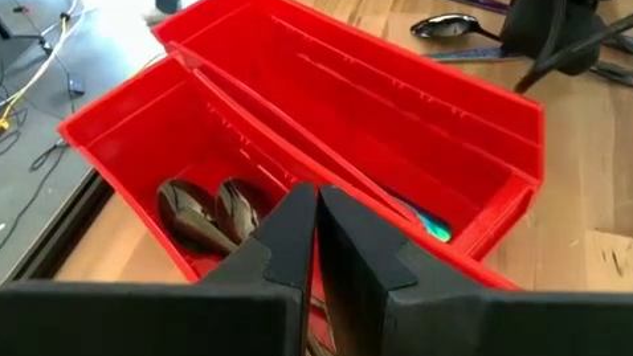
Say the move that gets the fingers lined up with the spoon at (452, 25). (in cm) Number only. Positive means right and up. [+16.8, +0.8]
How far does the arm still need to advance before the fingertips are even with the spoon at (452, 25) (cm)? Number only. 34.8
